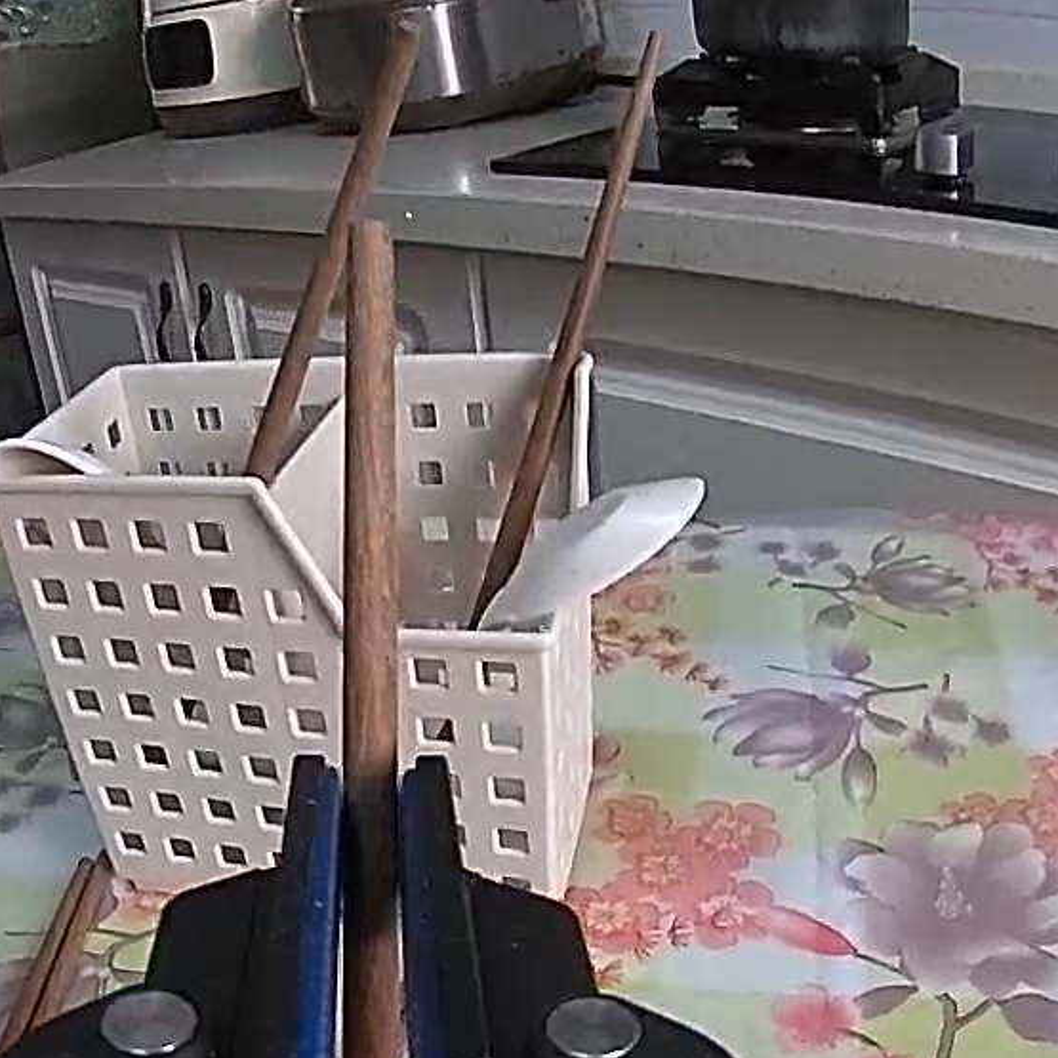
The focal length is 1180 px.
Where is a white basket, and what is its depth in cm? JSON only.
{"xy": [172, 580], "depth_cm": 29.3}
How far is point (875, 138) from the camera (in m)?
0.800
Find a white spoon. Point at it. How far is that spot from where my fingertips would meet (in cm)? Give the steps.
Where the fingertips would meet: pixel (375, 835), depth ~ 12.9 cm
White spoon: pixel (574, 553), depth ~ 27.3 cm
Ahead = object depth - fingertip depth = 27.3 - 12.9 = 14.4 cm
Right of the fingertips ~ 4.8 cm
Down from the fingertips ~ -2.7 cm
Distance = sqrt(ahead**2 + right**2 + down**2) = sqrt(14.4**2 + 4.8**2 + (-2.7)**2) = 15.4 cm
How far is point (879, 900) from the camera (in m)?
0.312
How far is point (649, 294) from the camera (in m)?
0.772
